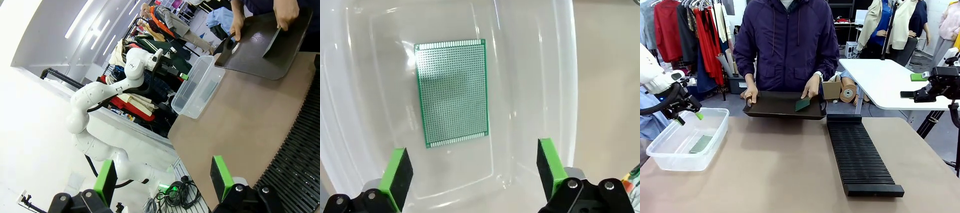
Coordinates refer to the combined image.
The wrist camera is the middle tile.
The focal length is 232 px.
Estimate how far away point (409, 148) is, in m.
0.263
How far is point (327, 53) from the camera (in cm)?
21.1
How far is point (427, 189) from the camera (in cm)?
28.3
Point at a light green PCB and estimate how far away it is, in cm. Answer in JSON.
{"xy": [452, 94], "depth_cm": 26.7}
